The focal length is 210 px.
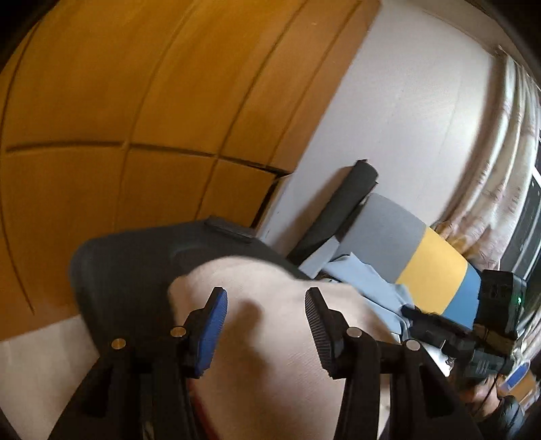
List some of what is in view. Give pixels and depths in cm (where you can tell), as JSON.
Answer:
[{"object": "light blue cloth", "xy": [365, 281], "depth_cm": 81.9}, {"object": "white wall", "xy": [389, 118], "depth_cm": 103.0}, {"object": "dark seat", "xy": [128, 270], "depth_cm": 31.6}, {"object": "beige knit sweater", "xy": [271, 355]}]

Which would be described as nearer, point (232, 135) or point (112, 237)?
point (112, 237)

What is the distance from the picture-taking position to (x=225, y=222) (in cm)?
62.5

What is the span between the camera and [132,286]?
0.971 feet

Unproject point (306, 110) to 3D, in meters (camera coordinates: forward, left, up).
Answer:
(1.045, -0.232, 0.717)

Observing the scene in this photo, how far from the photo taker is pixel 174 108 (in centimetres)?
50.1

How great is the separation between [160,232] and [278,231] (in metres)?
1.149

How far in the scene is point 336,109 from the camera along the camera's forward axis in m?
1.188

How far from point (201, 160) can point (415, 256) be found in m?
1.113

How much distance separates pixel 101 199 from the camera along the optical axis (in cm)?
48.0

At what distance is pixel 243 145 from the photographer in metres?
0.852

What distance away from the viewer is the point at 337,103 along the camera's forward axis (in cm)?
117.3

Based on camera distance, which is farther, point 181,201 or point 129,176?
point 181,201

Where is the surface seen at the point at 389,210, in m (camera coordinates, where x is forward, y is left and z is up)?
(0.992, -0.663, 0.129)

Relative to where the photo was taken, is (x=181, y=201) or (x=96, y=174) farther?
(x=181, y=201)

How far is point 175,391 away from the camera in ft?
0.154

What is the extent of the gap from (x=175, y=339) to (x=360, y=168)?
1.249 meters

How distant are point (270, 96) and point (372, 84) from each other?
0.855 metres
